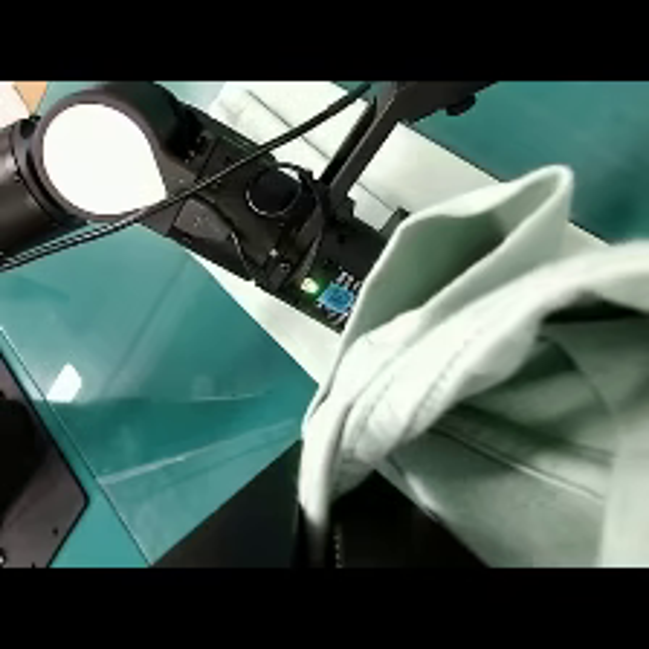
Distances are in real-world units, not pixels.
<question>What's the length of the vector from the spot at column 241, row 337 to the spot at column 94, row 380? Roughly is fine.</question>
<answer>~191 mm</answer>
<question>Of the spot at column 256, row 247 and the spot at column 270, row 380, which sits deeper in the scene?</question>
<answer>the spot at column 270, row 380</answer>
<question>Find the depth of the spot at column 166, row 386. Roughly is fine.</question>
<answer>~577 mm</answer>
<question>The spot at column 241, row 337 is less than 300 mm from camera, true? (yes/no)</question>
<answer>no</answer>
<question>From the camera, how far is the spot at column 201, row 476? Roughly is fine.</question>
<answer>~548 mm</answer>
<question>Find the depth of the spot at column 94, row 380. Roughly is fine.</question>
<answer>~640 mm</answer>
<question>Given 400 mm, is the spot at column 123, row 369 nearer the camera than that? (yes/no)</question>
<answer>no</answer>
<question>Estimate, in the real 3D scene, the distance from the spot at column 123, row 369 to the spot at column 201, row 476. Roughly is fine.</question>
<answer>~136 mm</answer>
